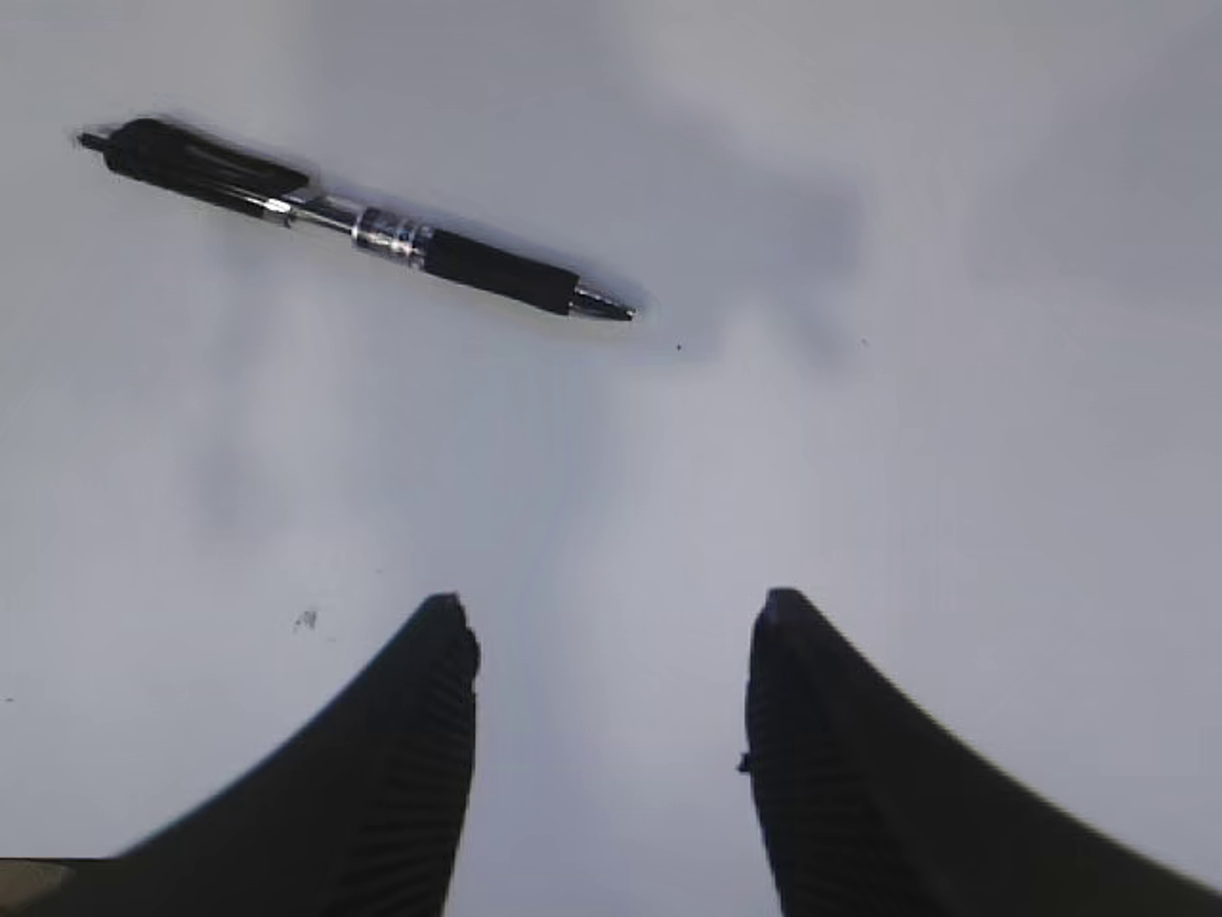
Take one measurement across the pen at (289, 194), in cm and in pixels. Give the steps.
Real span: about 14.6 cm
Edges: (91, 130), (625, 304)
Span in pixels = sqrt((625 - 91)^2 + (304 - 130)^2) = 562 px
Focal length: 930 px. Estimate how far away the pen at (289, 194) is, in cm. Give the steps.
Depth = focal length * real span / span in pixels = 930 * 14.6 / 562 = 24.2 cm
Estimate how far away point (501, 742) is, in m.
0.267
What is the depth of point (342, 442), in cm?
25.6
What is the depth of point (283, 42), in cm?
24.0
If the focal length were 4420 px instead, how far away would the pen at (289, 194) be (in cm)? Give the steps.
Depth = focal length * real span / span in pixels = 4420 * 14.6 / 562 = 114.8 cm
